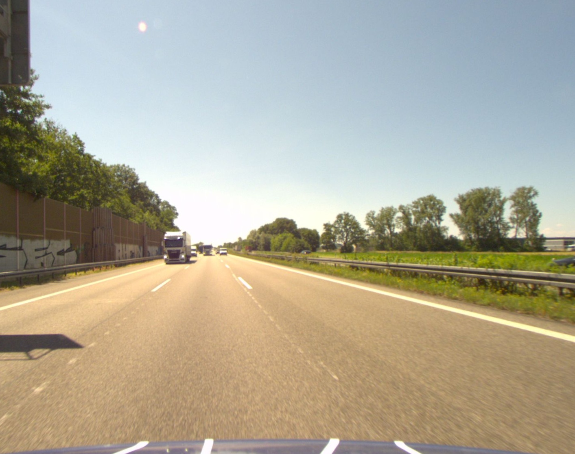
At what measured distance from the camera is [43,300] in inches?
453

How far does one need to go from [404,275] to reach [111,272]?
2109 cm

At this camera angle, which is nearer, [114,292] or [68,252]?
[114,292]

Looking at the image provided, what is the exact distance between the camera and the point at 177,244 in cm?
4242

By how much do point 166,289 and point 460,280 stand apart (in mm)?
10463

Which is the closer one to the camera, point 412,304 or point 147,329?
point 147,329

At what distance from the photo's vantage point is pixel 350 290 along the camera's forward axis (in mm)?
14314

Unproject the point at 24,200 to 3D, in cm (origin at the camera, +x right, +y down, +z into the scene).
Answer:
(-1792, -188, 2233)

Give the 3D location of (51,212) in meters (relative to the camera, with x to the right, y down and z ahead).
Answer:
(-18.76, -1.23, 26.30)

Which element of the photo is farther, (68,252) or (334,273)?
(68,252)

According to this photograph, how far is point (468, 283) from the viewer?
1368 centimetres

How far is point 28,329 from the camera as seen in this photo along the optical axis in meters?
6.97

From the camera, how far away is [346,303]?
11.1 m

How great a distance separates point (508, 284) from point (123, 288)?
45.3 ft

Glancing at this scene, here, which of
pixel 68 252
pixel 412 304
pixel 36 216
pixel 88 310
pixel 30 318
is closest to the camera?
pixel 30 318

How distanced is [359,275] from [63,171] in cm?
3899

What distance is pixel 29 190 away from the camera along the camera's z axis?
21.6 m

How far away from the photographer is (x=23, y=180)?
21.3 meters

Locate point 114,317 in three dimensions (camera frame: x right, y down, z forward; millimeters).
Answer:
(-4367, 2279, 8534)

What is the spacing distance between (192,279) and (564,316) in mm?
15898

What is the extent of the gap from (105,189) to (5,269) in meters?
45.4

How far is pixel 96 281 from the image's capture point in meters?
18.9

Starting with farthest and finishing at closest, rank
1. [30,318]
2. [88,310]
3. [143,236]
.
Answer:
1. [143,236]
2. [88,310]
3. [30,318]
